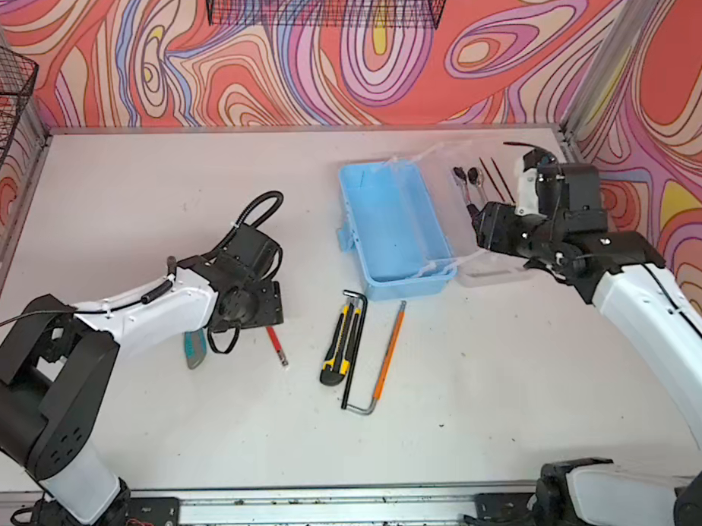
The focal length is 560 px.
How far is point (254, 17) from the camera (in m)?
1.078
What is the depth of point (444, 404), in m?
0.863
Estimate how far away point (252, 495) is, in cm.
78.5
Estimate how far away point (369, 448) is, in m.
0.829
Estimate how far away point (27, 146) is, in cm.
123.3
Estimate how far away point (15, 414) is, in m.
0.461
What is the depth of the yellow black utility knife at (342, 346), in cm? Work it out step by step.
Physical size ≈ 13.8 cm
Opposite edges: (330, 386), (353, 305)
Apparent size = sqrt((353 - 330)^2 + (386 - 305)^2) = 84 px
Depth = focal length * physical size / apparent size = 560 * 13.8 / 84 = 92.0 cm
